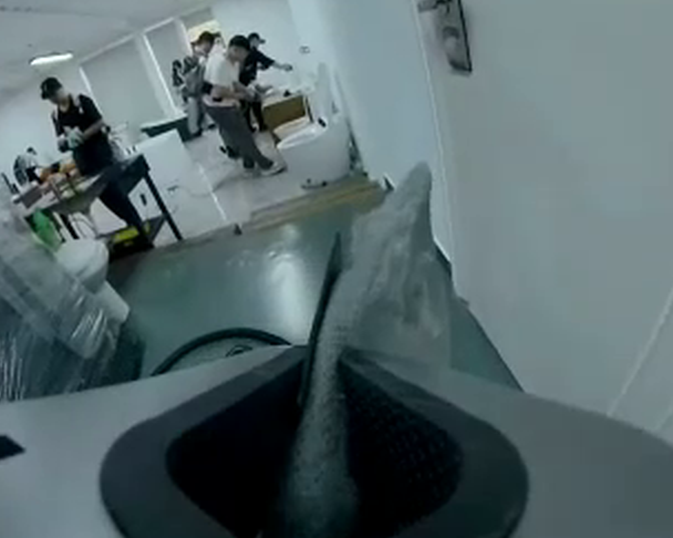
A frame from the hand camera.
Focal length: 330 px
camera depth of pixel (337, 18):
1.49 metres.
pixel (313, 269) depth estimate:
1.55 metres.
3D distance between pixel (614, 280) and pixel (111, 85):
5.46 metres.
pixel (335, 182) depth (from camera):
2.78 metres.
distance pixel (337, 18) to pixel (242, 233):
1.39 metres.
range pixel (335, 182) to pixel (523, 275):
2.28 metres.
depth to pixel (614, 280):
0.40 metres.
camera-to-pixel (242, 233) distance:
2.00 metres.
